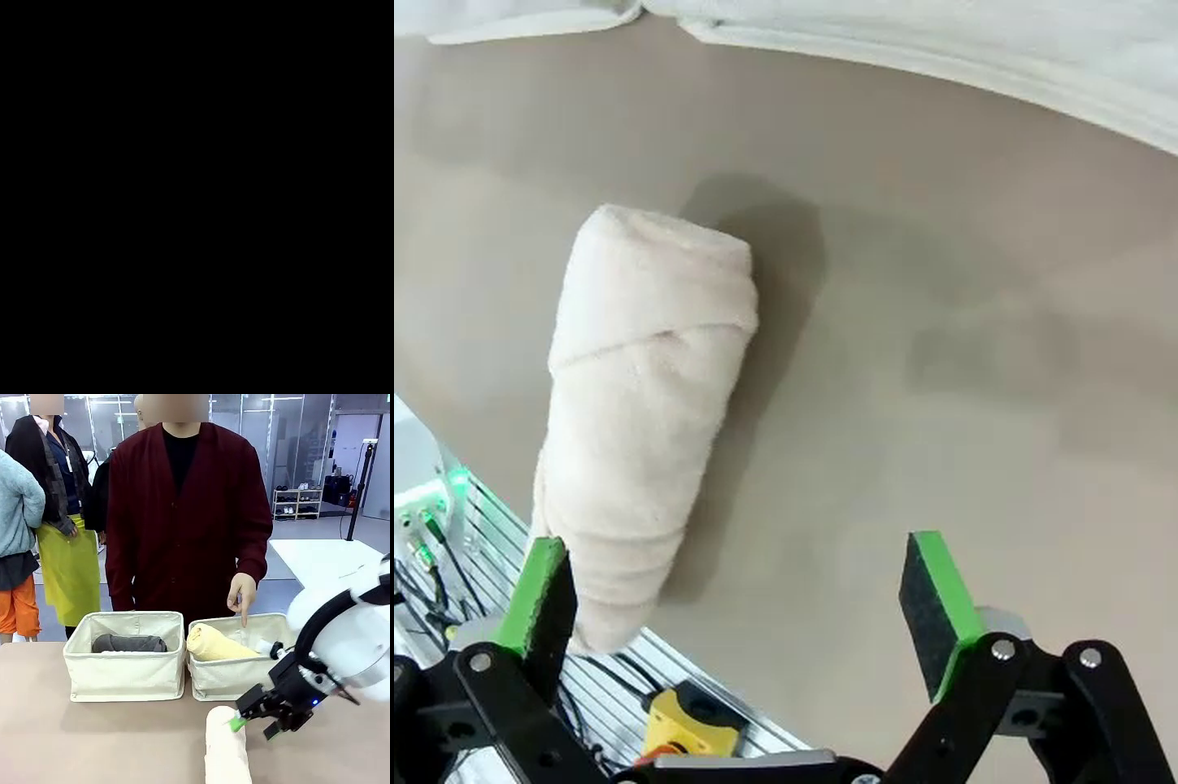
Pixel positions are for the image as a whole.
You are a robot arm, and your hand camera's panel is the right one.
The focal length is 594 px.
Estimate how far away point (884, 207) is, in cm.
22.2
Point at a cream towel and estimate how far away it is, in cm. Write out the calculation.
Pixel: (648, 441)
Edges: (548, 414), (708, 457)
Size in the image = √((708 - 548)² + (457 - 414)²) = 166 px
Real size ≈ 7.0 cm
Distance from the camera = focal length · real size / size in the image = 594 · 7.0 / 166 = 25.0 cm
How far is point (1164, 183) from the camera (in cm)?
16.2
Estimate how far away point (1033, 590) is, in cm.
20.8
